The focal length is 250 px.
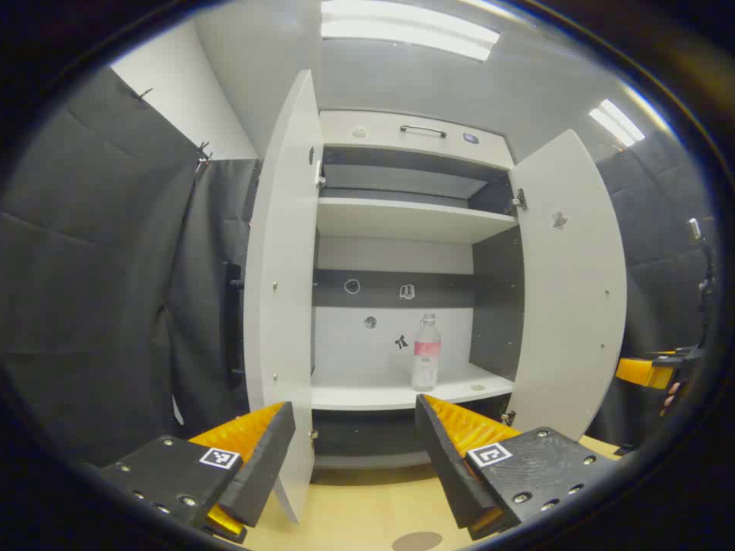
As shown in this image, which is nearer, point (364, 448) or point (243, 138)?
point (364, 448)

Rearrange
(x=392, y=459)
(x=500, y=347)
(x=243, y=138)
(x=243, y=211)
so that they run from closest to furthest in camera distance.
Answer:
(x=392, y=459), (x=500, y=347), (x=243, y=211), (x=243, y=138)

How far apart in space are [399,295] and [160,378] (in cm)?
88.8

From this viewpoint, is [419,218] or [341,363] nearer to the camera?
[419,218]

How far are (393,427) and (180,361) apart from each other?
2.533 feet

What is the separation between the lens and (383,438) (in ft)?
1.74

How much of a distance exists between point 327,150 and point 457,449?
58.8cm

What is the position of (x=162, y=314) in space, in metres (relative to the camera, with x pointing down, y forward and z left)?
(0.156, 0.639, 0.728)

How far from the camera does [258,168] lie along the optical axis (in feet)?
3.18

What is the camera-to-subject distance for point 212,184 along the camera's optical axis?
2.868 ft

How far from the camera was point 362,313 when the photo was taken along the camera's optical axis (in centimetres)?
68.3

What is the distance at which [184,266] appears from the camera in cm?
73.7

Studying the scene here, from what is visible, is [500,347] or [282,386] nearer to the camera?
[282,386]

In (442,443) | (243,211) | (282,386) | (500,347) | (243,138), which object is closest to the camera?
(442,443)

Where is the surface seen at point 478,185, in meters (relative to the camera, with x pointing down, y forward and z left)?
(-0.296, 0.620, -0.328)

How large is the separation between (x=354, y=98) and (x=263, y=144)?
3.631 feet

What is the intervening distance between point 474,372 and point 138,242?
115.8 cm

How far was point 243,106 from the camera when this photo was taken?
4.664ft

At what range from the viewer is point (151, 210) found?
600mm

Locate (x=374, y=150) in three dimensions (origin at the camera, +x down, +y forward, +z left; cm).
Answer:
(-32.0, 48.6, -2.1)

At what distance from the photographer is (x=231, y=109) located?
4.568 feet

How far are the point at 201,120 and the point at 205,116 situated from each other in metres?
0.07

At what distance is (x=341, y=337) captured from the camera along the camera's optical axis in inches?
26.41
